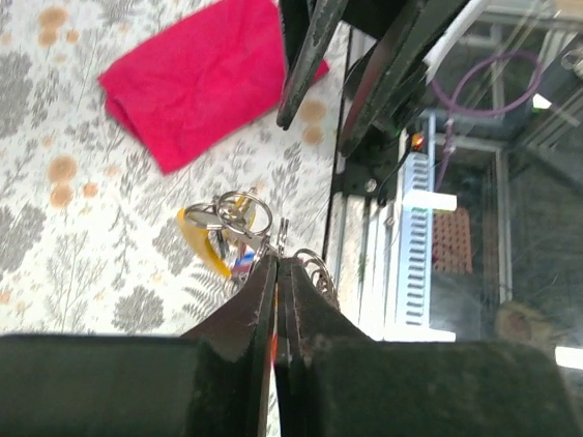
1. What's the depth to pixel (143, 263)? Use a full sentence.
Measured from the camera, pixel (143, 263) is 49.8 centimeters away.
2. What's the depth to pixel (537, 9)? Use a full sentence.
Measured from the camera, pixel (537, 9) is 64.2 centimeters away.
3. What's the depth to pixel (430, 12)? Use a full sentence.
Measured from the camera, pixel (430, 12) is 13.4 centimeters away.
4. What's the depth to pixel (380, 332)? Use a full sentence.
Measured from the camera, pixel (380, 332) is 47.4 centimeters away.
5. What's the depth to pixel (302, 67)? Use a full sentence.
Measured from the camera, pixel (302, 67) is 13.7 centimeters away.
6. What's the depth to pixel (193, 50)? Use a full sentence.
Measured from the camera, pixel (193, 50) is 58.4 centimeters away.
